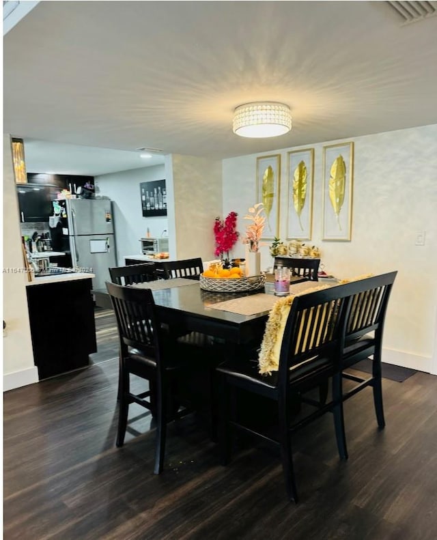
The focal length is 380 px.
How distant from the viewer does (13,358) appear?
10.2 feet

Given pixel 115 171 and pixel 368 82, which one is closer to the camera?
pixel 368 82

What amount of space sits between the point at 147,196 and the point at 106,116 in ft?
11.6

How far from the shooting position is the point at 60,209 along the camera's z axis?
6.40 meters

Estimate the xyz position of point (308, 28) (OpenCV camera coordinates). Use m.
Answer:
(0.35, -0.95, 1.48)

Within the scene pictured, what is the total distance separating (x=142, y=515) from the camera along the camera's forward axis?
68.6 inches

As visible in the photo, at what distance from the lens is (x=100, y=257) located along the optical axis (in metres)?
6.62

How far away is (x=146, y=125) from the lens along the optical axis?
9.55ft

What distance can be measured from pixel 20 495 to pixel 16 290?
168 centimetres

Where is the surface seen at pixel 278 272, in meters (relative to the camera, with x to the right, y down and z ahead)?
(0.38, 0.01, 2.40)

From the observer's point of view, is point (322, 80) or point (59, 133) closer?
point (322, 80)

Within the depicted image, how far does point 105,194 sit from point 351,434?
6.07 meters

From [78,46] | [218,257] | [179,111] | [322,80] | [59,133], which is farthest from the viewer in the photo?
[218,257]

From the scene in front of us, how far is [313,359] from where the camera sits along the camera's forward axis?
2.02 meters

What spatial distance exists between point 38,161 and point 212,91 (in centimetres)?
409

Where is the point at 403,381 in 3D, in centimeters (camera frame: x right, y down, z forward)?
(154, 93, 313)

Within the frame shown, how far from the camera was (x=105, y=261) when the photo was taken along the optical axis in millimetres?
6707

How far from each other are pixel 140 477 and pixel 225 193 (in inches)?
135

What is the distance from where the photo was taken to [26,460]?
7.13 feet

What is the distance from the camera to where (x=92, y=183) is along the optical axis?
7.23 meters

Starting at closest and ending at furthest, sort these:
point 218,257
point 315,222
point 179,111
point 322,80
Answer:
point 322,80 < point 179,111 < point 315,222 < point 218,257

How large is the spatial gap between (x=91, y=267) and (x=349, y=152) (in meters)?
4.61

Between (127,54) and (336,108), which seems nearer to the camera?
(127,54)
